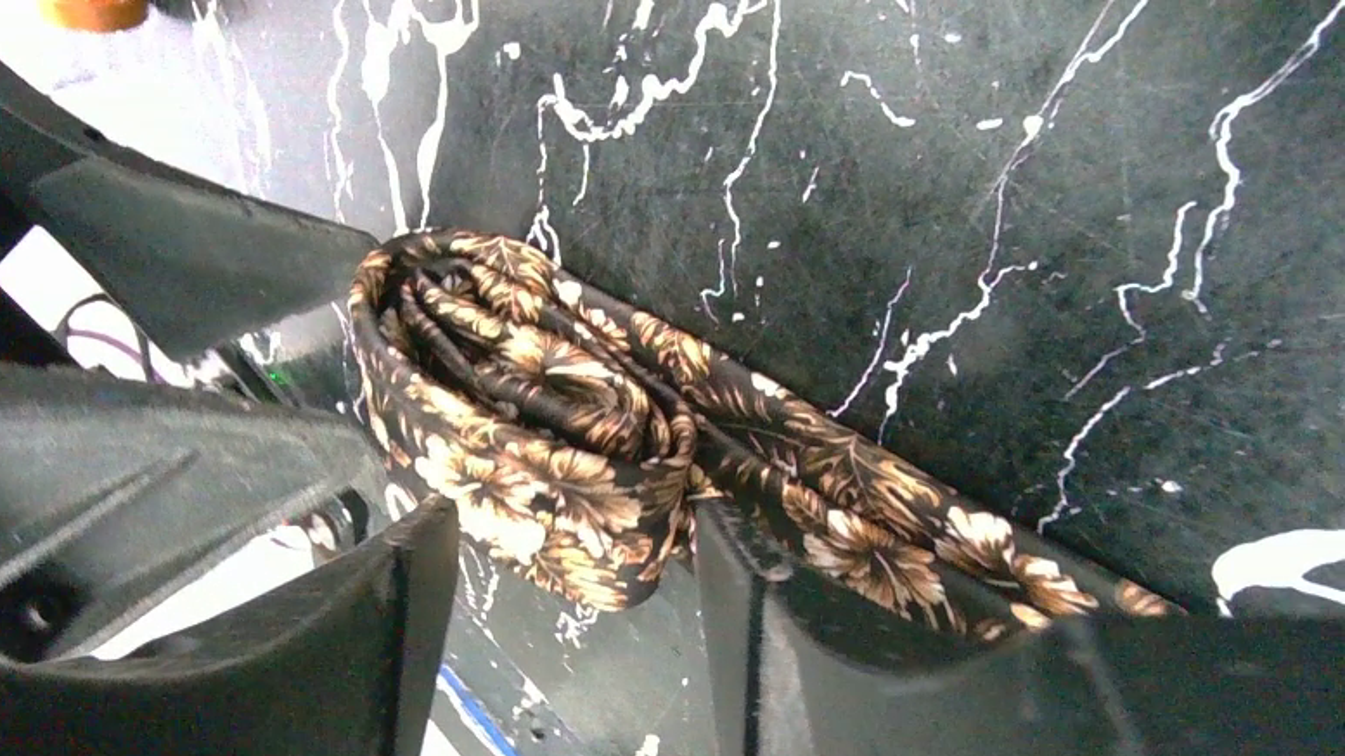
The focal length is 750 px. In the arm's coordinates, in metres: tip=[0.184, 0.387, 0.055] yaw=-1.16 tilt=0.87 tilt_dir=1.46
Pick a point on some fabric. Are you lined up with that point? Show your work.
Fabric: pixel (558, 410)
Where the gripper would land if it went straight down: (572, 511)
Error right in the image ≈ -0.008 m
Error up in the image ≈ 0.018 m
Image right, in the arm's axes = (cos(yaw), sin(yaw)) = (cos(-1.16), sin(-1.16)) = (0.399, -0.917)
Image up, in the arm's axes = (-sin(yaw), cos(yaw)) = (0.917, 0.399)
Move = error right × image right + error up × image up = -0.008 × (0.399, -0.917) + 0.018 × (0.917, 0.399) = (0.013, 0.015) m
Target = tip + move = (0.184, 0.387) + (0.013, 0.015) = (0.197, 0.402) m
Length of the move = √(0.013² + 0.015²) = 0.01985 m
Lined up (within 0.02 m)? 0.01985 < 0.02, so yes
